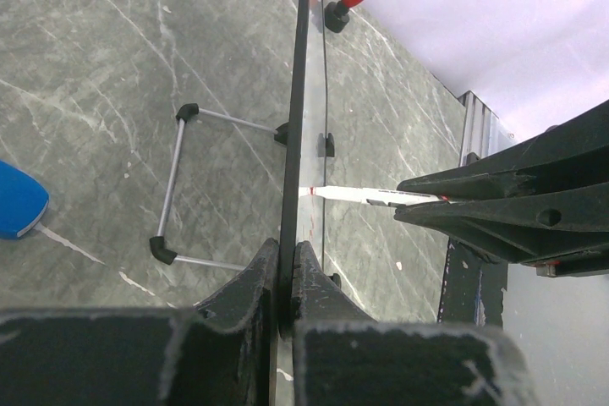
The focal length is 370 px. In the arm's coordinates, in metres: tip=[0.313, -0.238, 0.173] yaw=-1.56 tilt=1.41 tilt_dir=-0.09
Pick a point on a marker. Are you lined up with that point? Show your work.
Marker: pixel (384, 198)
Going straight down, the gripper lands at: (181, 317)
Error right in the image ≈ 0.069 m
Error up in the image ≈ 0.049 m
Image right, in the arm's axes = (cos(yaw), sin(yaw)) = (cos(-1.56), sin(-1.56)) = (0.011, -1.000)
Image up, in the arm's axes = (-sin(yaw), cos(yaw)) = (1.000, 0.011)
Move = error right · image right + error up · image up = 0.069 · (0.011, -1.000) + 0.049 · (1.000, 0.011) = (0.050, -0.068) m
Goal = tip + move = (0.313, -0.238) + (0.050, -0.068) = (0.363, -0.306) m
Distance to move = √(0.050² + (-0.068)²) = 0.084 m
Lined up (within 0.02 m)? 0.084 ≥ 0.02, so no
